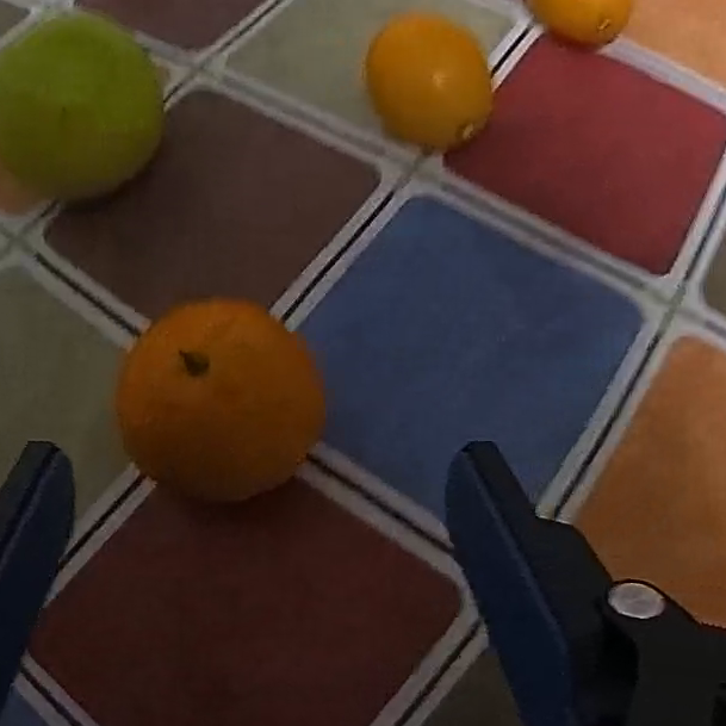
Q: To keep a tool well away from the large orange seen at (221,416), on which side of the big green fruit seen at (72,106) should it wait, left or right in the image?
A: left
Q: In the horizontal range covered by the large orange seen at (221,416) and the big green fruit seen at (72,106), is the large orange seen at (221,416) at the right or left end?
A: right
